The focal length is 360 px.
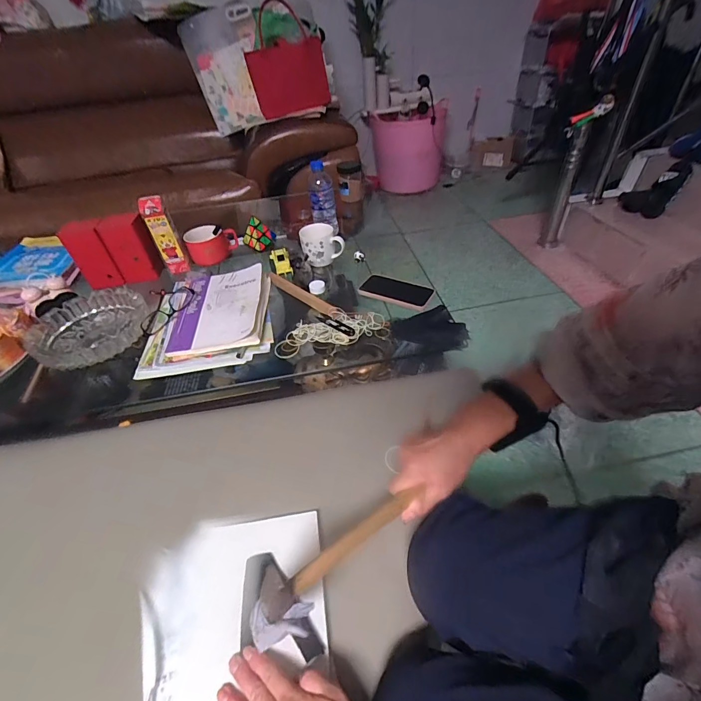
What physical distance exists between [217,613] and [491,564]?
315 millimetres

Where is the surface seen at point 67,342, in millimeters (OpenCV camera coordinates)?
(-575, -16, 741)

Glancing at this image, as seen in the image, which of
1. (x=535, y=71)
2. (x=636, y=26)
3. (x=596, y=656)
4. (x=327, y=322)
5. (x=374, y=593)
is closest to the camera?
(x=596, y=656)

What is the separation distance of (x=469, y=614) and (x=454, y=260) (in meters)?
1.49

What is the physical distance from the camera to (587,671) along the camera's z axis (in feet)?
1.03

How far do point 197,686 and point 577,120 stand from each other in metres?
1.76

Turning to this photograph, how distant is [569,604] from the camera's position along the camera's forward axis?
0.34 m

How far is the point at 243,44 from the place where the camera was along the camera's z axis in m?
1.68

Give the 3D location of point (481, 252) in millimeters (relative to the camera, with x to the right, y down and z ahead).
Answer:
(610, -457, 1693)

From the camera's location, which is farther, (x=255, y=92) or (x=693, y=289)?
(x=255, y=92)

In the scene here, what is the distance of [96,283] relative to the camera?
35.62 inches

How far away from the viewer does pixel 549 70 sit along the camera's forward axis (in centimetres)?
197.0

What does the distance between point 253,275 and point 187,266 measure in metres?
0.23

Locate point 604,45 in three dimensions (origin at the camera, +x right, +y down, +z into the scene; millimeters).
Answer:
(865, -1040, 1243)

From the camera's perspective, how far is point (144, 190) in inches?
64.18

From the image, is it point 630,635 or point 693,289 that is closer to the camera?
point 693,289

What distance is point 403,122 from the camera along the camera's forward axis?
2.27 metres

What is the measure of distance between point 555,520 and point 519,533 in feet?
0.14

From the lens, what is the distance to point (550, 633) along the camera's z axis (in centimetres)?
33.7

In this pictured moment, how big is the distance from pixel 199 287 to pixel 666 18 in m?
1.71

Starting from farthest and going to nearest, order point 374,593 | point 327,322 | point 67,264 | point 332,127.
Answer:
point 332,127, point 67,264, point 327,322, point 374,593

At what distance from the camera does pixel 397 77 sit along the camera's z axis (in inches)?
89.00
